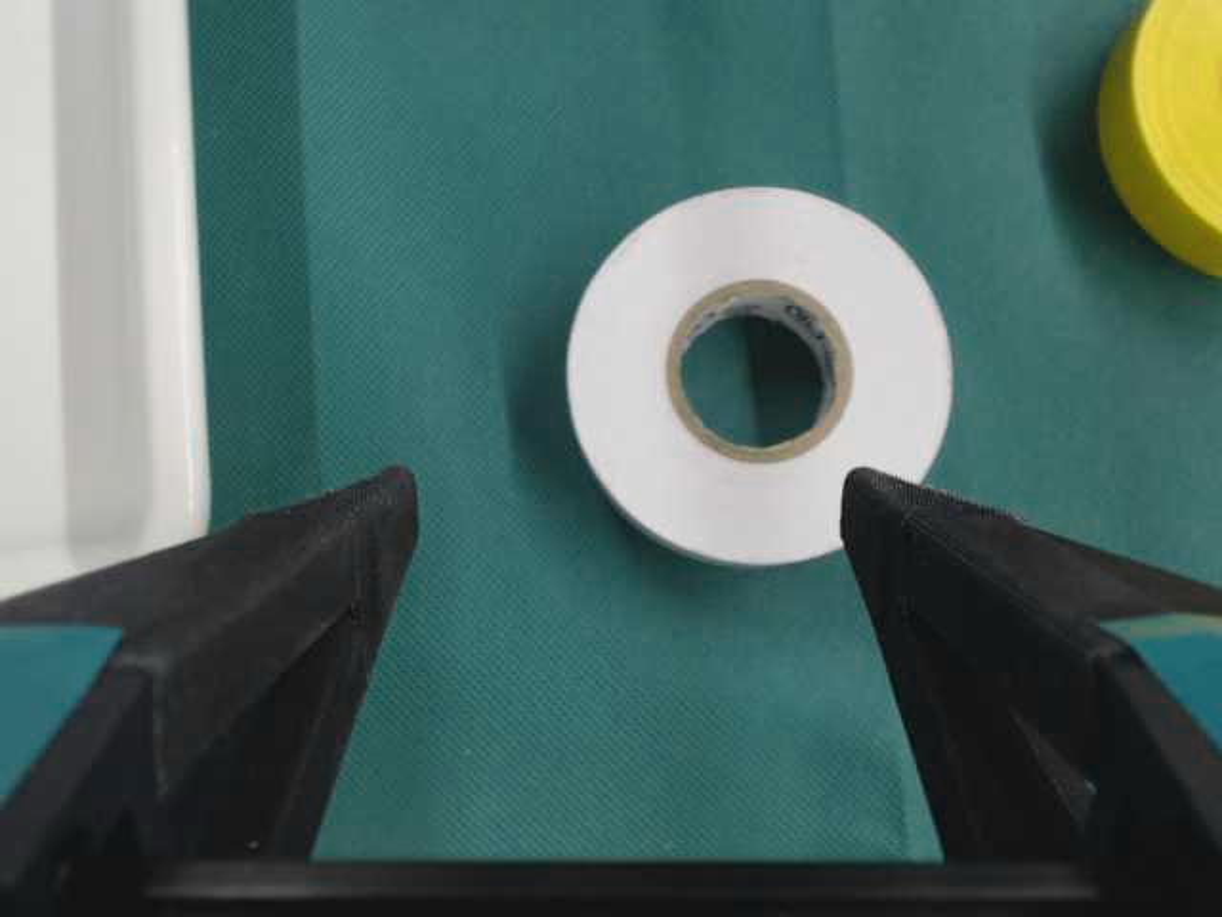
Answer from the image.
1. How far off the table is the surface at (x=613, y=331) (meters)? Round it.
0.02
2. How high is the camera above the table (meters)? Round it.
0.25
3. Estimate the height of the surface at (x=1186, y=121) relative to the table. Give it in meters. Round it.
0.02
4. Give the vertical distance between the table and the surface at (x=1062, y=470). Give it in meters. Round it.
0.00
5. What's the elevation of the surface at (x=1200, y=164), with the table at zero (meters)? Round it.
0.02
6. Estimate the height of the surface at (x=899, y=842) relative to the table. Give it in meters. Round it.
0.00
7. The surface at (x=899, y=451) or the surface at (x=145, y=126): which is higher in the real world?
surface at (x=145, y=126)
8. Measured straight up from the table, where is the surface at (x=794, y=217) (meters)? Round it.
0.02
